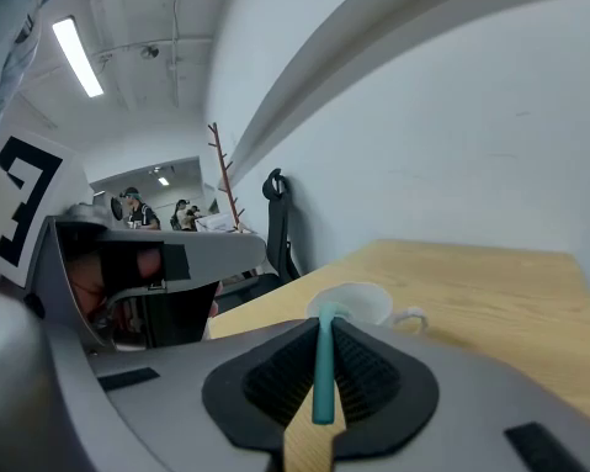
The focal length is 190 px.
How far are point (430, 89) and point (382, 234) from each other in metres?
0.516

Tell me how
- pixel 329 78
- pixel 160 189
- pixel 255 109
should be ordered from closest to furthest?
pixel 329 78 → pixel 255 109 → pixel 160 189

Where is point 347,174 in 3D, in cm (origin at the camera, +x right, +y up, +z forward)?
(21.4, 25.5, 71.6)

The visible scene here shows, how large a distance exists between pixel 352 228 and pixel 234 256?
29.18 inches

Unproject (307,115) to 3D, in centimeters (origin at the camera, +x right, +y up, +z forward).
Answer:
(4.5, 59.0, 80.7)

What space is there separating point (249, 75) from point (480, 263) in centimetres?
135.3

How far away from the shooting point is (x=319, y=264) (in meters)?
1.180

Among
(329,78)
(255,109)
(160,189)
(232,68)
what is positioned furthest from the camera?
(160,189)

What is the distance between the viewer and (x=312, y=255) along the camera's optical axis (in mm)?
1225

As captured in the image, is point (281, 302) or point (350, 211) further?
point (350, 211)

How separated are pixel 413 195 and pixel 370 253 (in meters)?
0.233

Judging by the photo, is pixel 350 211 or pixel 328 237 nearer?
pixel 350 211

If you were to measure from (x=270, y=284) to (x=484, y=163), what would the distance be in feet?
3.962

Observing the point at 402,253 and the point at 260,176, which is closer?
the point at 402,253

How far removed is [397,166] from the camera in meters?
0.515

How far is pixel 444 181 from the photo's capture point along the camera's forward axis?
15.71 inches

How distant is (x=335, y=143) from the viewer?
717mm

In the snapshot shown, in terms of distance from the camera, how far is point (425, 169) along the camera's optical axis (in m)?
0.436

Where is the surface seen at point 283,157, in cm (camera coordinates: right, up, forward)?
(-8.0, 50.2, 113.5)

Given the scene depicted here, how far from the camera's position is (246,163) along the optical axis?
70.72 inches

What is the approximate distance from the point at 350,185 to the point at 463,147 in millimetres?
448

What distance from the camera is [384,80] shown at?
16.91 inches

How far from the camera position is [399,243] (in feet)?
1.859
